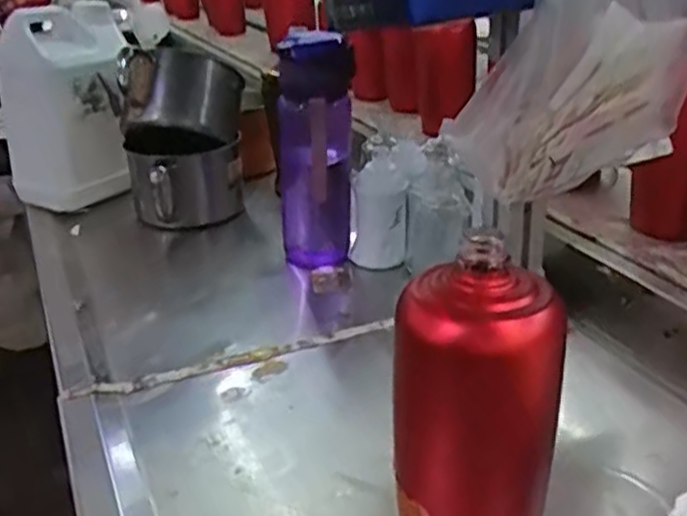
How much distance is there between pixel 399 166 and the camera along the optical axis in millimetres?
728

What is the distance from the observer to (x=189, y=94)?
2.727ft

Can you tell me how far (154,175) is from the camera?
76.1 centimetres

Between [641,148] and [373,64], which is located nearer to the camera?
[641,148]

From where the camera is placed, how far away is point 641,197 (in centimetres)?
73.4

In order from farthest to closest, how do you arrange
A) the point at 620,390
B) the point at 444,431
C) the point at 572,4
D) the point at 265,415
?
the point at 620,390
the point at 265,415
the point at 572,4
the point at 444,431

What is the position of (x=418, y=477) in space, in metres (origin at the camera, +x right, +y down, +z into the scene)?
(0.038, 0.113, 0.379)

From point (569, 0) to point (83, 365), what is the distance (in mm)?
604

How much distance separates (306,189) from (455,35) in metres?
0.373

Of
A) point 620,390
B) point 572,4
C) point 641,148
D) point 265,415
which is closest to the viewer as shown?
point 572,4

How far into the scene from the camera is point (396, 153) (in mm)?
737

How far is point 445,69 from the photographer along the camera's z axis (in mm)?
1000

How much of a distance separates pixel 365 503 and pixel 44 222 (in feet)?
2.054

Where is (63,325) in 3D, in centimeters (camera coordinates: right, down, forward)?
(-28.7, 6.9, 75.5)

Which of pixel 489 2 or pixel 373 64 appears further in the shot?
pixel 373 64

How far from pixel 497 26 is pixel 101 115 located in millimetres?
495

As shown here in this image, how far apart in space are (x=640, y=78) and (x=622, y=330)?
22.5 centimetres

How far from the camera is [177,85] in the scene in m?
0.801

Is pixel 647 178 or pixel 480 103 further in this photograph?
pixel 647 178

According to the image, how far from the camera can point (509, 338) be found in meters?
0.338

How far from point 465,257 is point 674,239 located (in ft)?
1.470

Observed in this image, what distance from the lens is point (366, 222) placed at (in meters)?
0.738

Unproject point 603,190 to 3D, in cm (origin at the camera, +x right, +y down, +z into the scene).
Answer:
(30.2, -7.9, 85.4)
